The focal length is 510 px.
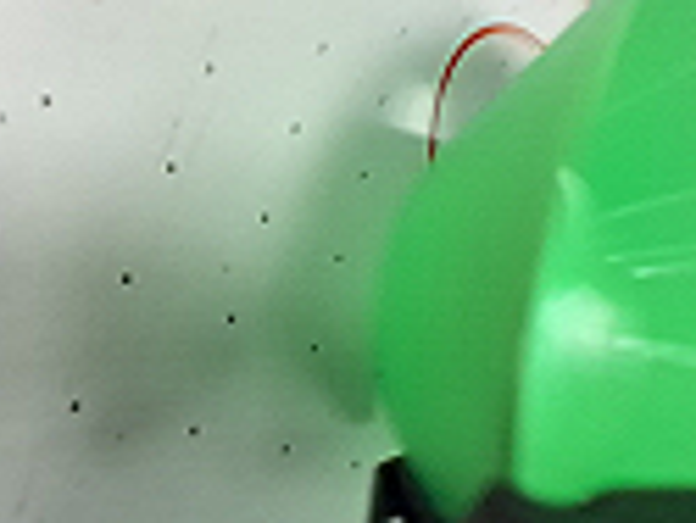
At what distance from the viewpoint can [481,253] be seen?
0.344 feet

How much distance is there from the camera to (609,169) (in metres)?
0.21

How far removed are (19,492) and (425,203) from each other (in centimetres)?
11.6

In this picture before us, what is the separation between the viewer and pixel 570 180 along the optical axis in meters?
0.20

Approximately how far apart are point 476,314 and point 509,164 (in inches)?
1.24

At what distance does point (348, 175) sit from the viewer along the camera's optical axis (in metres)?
0.14

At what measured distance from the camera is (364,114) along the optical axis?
146 millimetres

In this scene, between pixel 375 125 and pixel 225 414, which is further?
pixel 375 125

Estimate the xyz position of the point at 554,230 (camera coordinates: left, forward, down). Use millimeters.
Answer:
(-72, 179, -11)

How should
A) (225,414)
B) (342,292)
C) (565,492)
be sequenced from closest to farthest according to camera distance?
(225,414) < (342,292) < (565,492)

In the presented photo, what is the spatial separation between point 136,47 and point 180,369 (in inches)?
2.69

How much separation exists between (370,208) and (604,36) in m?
0.07

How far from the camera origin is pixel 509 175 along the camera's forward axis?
0.10 meters

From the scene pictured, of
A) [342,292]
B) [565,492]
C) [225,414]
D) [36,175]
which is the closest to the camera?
[36,175]

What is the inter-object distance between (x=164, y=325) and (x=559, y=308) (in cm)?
13.6

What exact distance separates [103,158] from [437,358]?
3.32 inches

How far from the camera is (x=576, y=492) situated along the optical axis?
0.634 feet

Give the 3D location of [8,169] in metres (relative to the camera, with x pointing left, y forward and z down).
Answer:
(0.060, 0.088, -0.016)

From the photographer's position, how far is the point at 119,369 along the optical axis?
0.323 feet

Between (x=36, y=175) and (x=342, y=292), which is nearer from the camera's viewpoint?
(x=36, y=175)

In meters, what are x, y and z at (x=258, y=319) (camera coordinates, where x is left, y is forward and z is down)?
(0.021, 0.120, 0.014)

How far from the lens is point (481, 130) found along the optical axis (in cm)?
13.2

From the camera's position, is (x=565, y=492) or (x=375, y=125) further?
(x=565, y=492)
